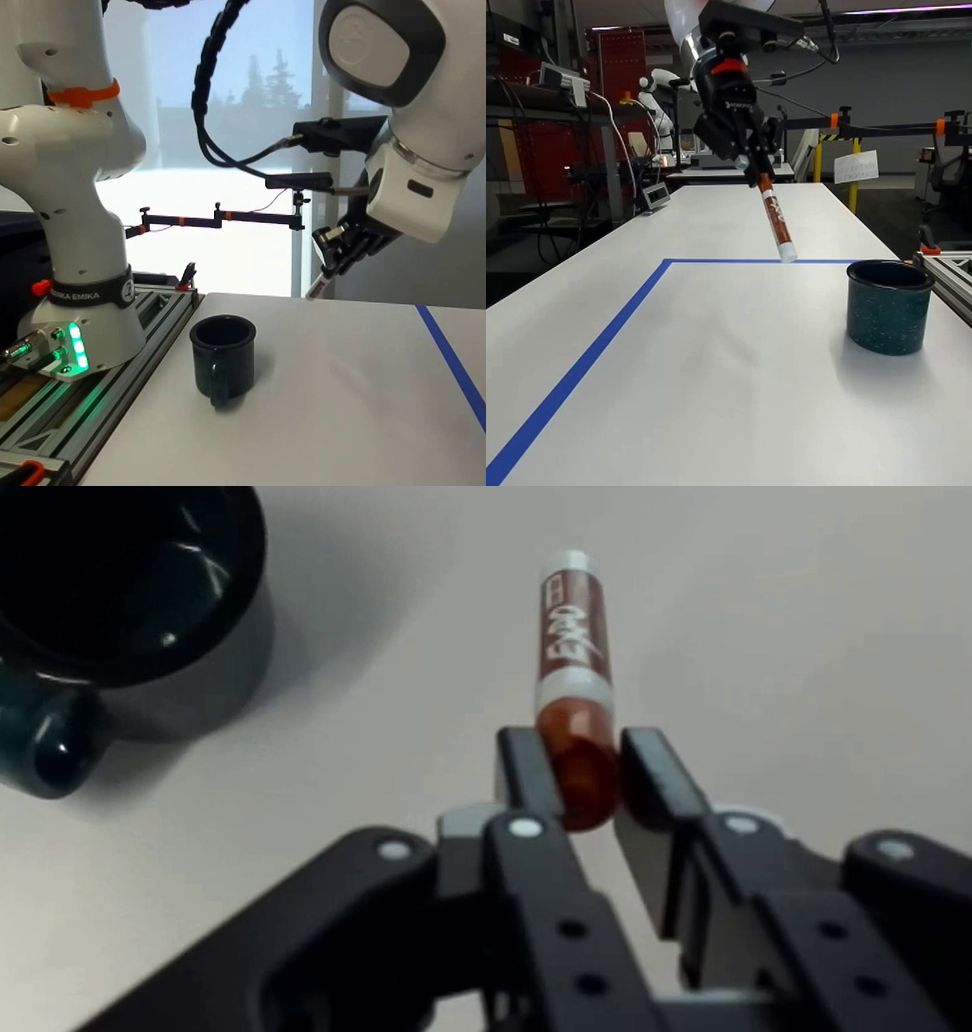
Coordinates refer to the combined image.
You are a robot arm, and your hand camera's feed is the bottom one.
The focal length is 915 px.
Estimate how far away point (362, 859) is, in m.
0.118
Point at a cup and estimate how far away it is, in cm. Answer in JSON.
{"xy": [203, 658], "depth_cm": 28.9}
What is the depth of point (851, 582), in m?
0.419
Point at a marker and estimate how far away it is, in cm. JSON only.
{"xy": [573, 634], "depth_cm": 18.9}
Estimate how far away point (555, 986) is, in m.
0.088
